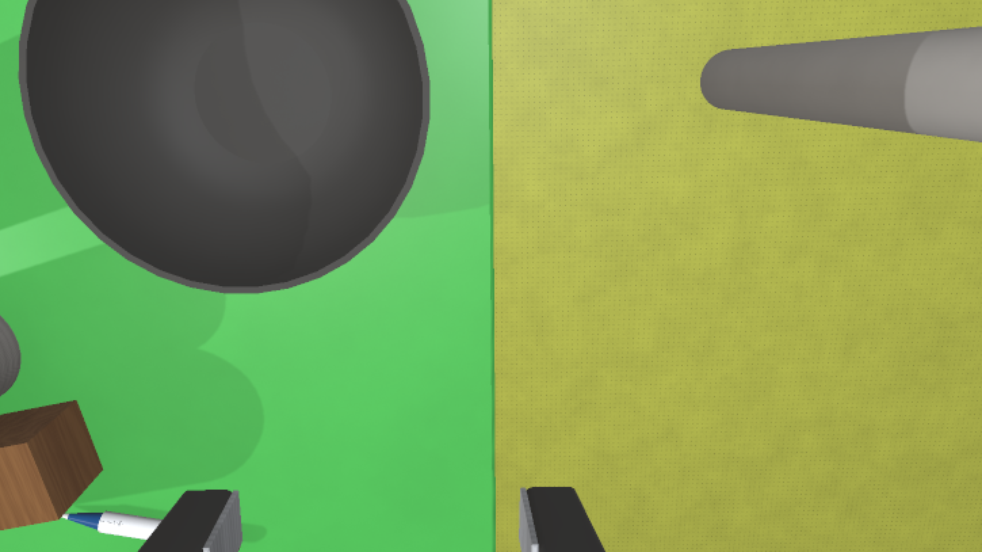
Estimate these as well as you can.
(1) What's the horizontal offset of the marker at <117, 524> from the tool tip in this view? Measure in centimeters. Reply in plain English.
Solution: I need to move sideways to line up with the marker at <117, 524>, and the move is 17.1 cm left.
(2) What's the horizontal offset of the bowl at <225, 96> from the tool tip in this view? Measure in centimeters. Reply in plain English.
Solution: I need to move sideways to line up with the bowl at <225, 96>, and the move is 9.2 cm left.
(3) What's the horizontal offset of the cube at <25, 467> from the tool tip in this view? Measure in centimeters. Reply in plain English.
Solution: I need to move sideways to line up with the cube at <25, 467>, and the move is 19.2 cm left.
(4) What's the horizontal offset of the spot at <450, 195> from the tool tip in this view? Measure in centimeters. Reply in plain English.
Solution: I need to move sideways to line up with the spot at <450, 195>, and the move is 1.5 cm right.
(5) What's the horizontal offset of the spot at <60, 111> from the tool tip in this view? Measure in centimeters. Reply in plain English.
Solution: I need to move sideways to line up with the spot at <60, 111>, and the move is 15.0 cm left.
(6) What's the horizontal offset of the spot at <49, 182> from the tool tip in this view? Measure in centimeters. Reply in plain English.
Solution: I need to move sideways to line up with the spot at <49, 182>, and the move is 18.5 cm left.
